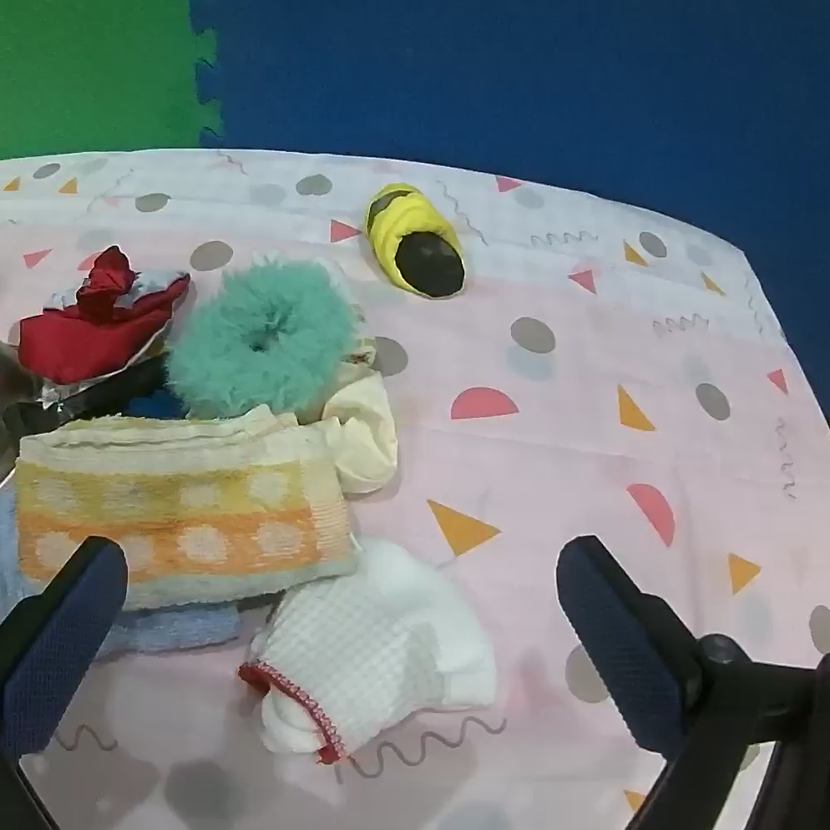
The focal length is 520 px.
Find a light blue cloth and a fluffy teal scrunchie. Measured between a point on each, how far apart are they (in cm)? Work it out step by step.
Light blue cloth: at (0, 584), depth ≈ 16.0 cm
Fluffy teal scrunchie: at (273, 335), depth ≈ 22.8 cm
Gap in the image plane ≈ 14.4 cm
Depth gap = 22.8 - 16.0 = 6.8 cm
Total distance = √(gap in the image plane² + depth gap²) = √(14.4² + 6.8²) = 15.9 cm
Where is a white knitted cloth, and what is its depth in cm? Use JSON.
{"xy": [380, 644], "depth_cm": 16.7}
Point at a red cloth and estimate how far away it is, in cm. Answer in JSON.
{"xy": [78, 342], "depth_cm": 24.2}
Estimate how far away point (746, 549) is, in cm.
21.7
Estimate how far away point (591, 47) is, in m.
0.332
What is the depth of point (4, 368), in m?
0.236
